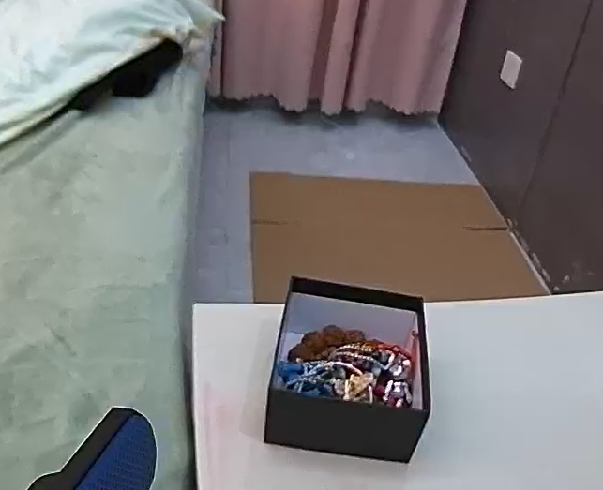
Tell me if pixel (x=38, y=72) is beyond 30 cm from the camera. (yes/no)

yes

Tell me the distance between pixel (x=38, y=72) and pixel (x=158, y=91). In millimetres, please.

195 mm

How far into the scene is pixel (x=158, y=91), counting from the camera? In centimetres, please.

86.2 cm

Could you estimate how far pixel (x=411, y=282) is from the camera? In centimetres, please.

125.5 cm

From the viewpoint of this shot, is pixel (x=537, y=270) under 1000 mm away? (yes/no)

no

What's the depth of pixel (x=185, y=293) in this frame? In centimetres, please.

52.5 cm

